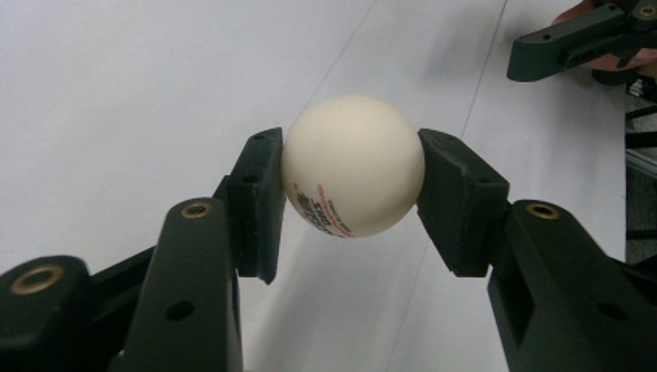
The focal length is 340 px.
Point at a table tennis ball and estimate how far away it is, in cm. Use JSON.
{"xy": [352, 161], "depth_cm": 7.2}
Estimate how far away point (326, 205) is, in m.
0.075
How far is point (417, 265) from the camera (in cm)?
16.5
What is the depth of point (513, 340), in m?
0.067
